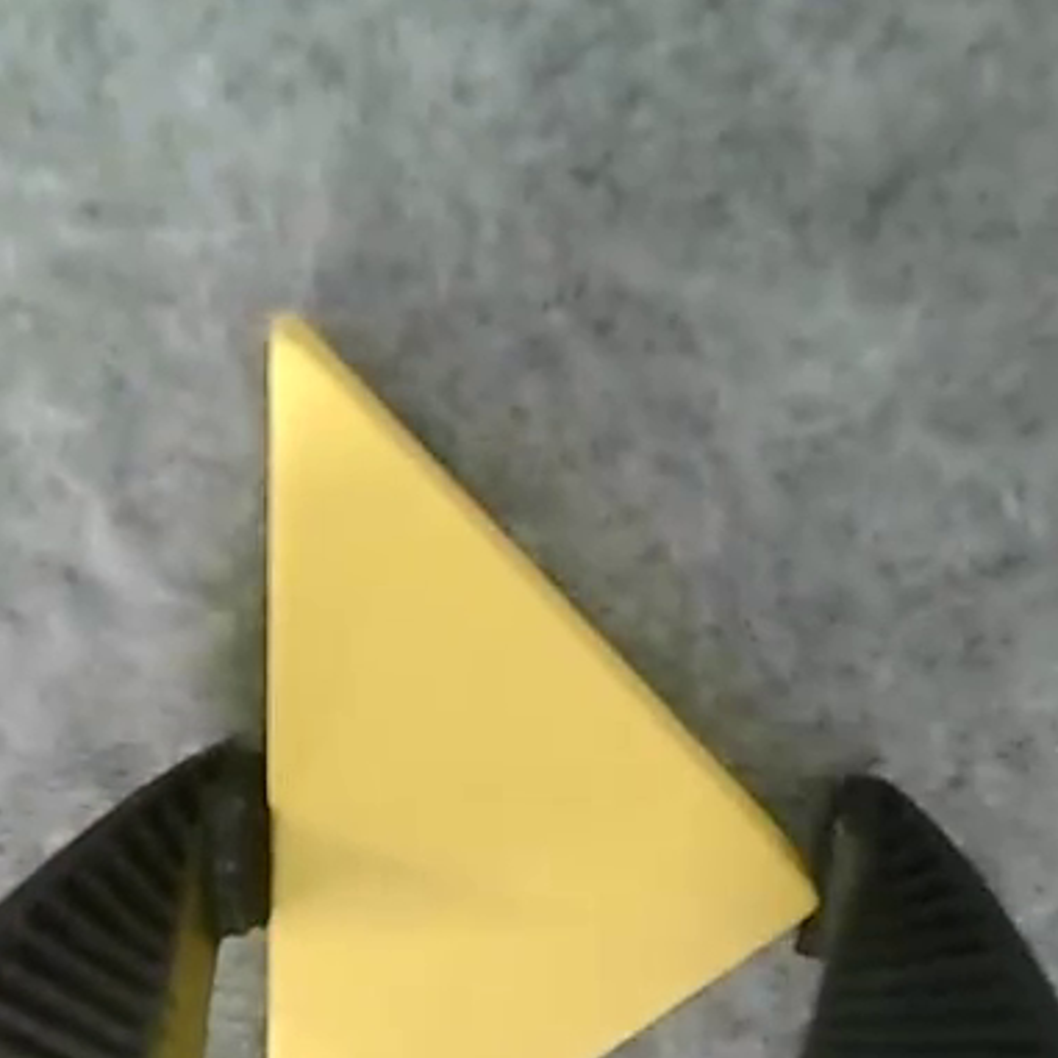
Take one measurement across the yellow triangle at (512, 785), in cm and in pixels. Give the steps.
Real span ≈ 4.0 cm
Edges: (270, 785), (737, 785)
Span in the image = 737 - 270 = 467 px
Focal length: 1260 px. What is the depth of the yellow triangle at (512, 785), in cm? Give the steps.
Distance from the camera = focal length · real span / span in the image = 1260 · 4.0 / 467 = 10.8 cm
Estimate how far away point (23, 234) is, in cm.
9.7
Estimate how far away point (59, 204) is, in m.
0.096
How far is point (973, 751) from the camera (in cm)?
11.2
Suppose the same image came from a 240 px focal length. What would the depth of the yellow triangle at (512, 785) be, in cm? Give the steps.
Distance from the camera = focal length · real span / span in the image = 240 · 4.0 / 467 = 2.1 cm
